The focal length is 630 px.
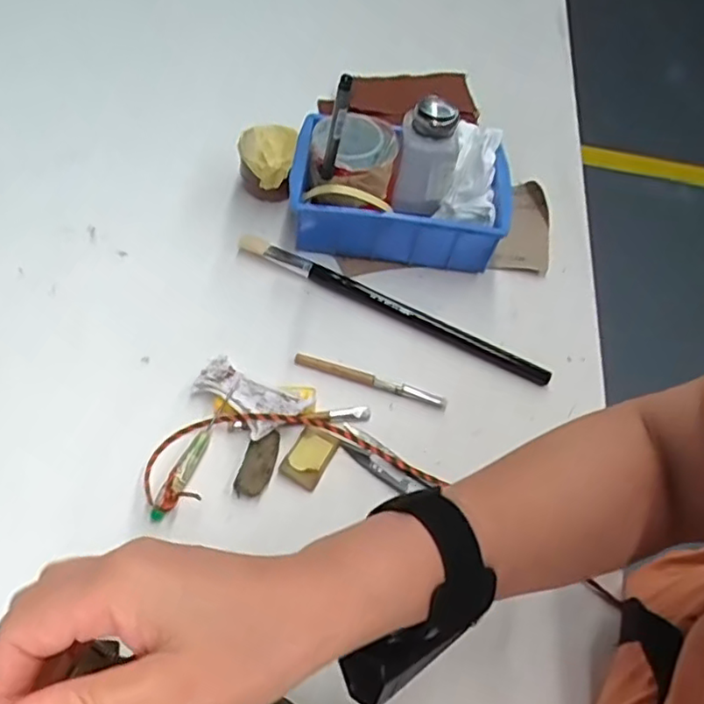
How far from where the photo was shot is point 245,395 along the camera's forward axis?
489 millimetres

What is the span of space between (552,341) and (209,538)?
1.092 feet

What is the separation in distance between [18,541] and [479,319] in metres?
0.397

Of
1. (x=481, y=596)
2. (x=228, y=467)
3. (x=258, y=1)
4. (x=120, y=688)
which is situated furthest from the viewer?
(x=258, y=1)

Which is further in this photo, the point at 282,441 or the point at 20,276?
the point at 20,276

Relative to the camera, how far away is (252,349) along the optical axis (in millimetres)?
532

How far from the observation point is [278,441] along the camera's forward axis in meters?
0.481

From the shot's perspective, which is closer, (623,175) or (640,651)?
(640,651)

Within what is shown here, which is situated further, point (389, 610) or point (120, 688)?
point (389, 610)

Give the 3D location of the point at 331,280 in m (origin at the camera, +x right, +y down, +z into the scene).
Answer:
(-0.019, -0.064, 0.568)

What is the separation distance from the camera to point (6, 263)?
55.1cm

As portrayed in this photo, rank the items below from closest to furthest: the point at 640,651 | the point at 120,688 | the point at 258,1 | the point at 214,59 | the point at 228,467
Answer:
the point at 120,688 → the point at 640,651 → the point at 228,467 → the point at 258,1 → the point at 214,59

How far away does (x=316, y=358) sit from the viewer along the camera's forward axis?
52.8 centimetres

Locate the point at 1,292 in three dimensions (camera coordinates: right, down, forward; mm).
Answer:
(-300, -51, 540)

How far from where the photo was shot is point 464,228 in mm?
548

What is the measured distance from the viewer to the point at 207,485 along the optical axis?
0.458 m

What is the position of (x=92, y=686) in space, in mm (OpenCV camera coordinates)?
(-86, 111, 209)

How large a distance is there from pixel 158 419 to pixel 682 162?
1.952m

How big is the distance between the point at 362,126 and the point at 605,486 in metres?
0.424

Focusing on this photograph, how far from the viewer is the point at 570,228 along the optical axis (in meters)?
0.615

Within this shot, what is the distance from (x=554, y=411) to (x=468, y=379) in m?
0.077

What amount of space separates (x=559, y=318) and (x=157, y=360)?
357 millimetres

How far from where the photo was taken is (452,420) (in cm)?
51.5
